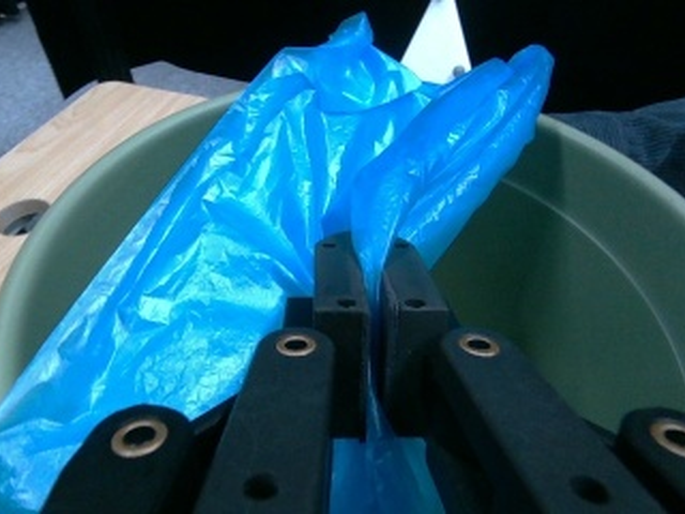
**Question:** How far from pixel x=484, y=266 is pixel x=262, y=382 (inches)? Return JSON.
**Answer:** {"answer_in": 6.9}

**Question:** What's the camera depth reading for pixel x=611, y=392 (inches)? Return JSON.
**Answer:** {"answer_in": 7.1}

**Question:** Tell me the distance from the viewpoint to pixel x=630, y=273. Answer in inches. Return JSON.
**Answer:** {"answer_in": 6.9}

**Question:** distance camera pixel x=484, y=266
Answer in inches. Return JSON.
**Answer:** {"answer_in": 8.6}

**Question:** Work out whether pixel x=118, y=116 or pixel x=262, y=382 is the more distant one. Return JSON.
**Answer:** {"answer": "pixel x=118, y=116"}

